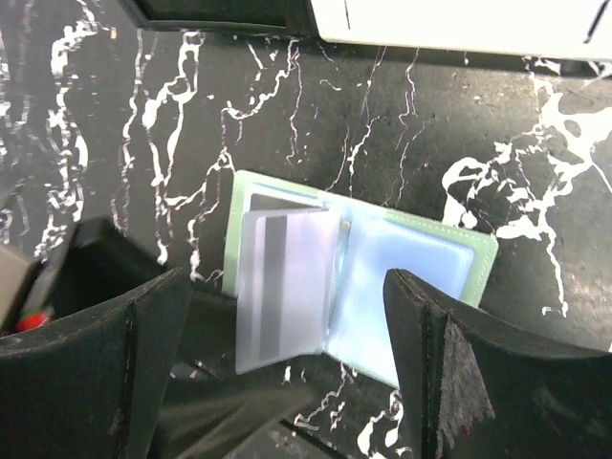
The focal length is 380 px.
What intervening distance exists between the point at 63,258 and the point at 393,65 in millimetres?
179

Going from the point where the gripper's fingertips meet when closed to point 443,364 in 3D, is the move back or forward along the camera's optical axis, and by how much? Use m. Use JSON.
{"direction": "back", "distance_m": 0.061}

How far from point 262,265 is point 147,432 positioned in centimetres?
10.4

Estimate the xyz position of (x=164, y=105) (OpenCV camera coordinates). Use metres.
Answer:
(-0.100, -0.090, 0.263)

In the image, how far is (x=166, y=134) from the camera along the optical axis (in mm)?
268

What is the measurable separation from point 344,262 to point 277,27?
13.0 cm

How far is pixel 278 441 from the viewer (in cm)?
29.2

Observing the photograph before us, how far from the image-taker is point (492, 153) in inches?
7.10

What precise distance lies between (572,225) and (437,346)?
4.95 inches

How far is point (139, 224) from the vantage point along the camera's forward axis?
0.992 ft

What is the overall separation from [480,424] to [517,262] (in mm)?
137

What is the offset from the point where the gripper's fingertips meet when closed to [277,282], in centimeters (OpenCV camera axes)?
(-0.8, 1.1, 5.9)

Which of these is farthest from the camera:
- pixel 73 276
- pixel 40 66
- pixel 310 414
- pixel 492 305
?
pixel 40 66

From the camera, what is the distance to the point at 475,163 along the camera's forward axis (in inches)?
7.28

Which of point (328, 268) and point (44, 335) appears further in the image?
point (328, 268)

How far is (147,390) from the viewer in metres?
0.107

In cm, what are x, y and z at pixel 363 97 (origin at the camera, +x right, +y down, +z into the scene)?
(3.1, -7.3, 20.1)

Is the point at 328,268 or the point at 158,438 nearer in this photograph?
the point at 158,438

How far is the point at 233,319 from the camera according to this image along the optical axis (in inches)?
8.22

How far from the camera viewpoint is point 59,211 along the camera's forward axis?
0.347 m

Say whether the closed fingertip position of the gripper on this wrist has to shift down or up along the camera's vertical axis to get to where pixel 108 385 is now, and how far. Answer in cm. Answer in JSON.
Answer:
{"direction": "down", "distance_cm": 1.8}

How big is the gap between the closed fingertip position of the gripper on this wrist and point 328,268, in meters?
0.077

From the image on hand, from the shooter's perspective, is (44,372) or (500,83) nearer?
(44,372)

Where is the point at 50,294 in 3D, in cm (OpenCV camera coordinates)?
(-9.8, 2.3, 14.2)

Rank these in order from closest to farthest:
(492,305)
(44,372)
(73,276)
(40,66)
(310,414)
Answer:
(44,372), (73,276), (492,305), (310,414), (40,66)

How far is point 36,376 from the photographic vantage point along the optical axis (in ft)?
0.204

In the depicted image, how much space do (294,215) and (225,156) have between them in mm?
80
